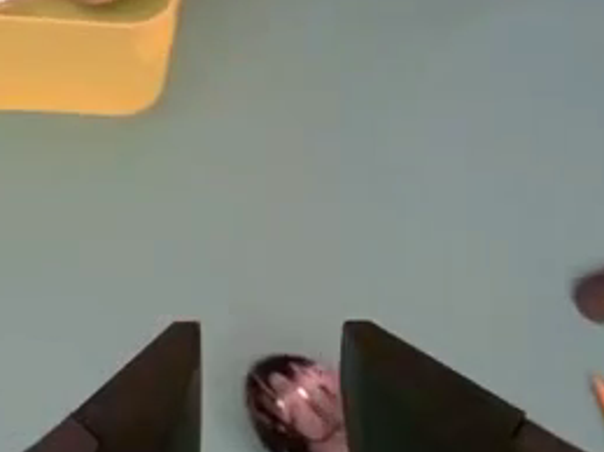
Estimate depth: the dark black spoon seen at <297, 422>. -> 10.0 inches
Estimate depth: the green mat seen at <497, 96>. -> 13.9 inches
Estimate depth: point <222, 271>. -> 11.6 inches
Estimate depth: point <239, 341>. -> 11.1 inches
